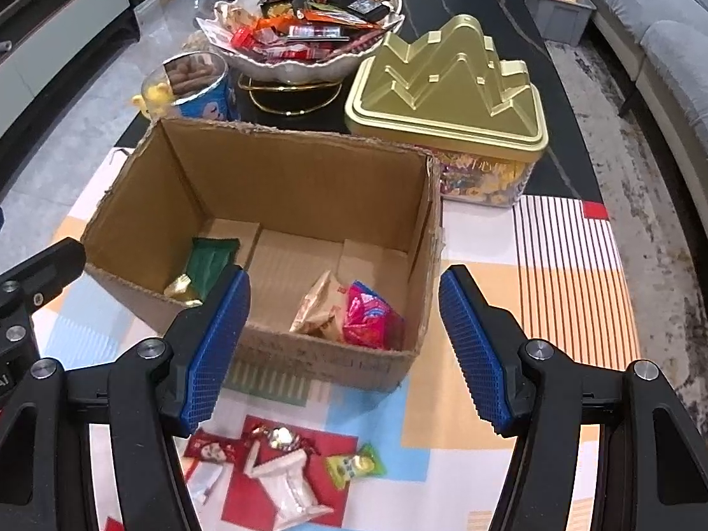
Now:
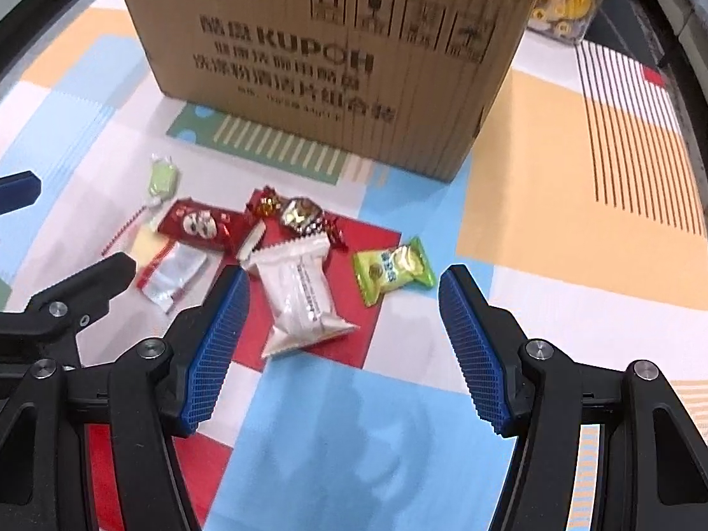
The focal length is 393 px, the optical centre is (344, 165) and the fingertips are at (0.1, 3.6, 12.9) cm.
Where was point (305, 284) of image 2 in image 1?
[293, 490]
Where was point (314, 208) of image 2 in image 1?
[292, 432]
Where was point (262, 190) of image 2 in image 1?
[253, 422]
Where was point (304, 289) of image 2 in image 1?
[292, 494]
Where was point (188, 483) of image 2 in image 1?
out of view
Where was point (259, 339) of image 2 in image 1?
[268, 520]
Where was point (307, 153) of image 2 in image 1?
[280, 383]
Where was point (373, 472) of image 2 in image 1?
out of view
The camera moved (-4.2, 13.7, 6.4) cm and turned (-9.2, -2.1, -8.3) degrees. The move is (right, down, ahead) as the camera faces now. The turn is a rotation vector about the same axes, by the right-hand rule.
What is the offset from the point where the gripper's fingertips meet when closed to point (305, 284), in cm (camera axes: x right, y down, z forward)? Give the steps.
In image 1: (293, 490)
Lens distortion: too large to triangulate
Depth by eye ≈ 18.7 cm
Right of the camera ≈ -1.9 cm
Down from the camera ≈ 5.9 cm
From the fingertips = (right, down, depth) - fingertips = (-1.9, 5.9, 18.7) - (0.1, 3.6, 12.9) = (-2.0, 2.3, 5.8) cm
If I closed now, would that point be between the fingertips? no
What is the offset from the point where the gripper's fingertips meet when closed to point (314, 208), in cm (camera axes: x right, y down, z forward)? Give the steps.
In image 1: (292, 432)
Lens distortion: too large to triangulate
Depth by eye ≈ 22.4 cm
Right of the camera = (x - centre x) × depth / focal length = (314 - 344) × 22.4 / 393 = -1.7 cm
Down from the camera = (y - centre y) × depth / focal length = (208 - 165) × 22.4 / 393 = 2.5 cm
From the fingertips = (right, down, depth) - fingertips = (-1.7, 2.5, 22.4) - (0.1, 3.6, 12.9) = (-1.8, -1.1, 9.5) cm
If I closed now, would that point be between the fingertips? no
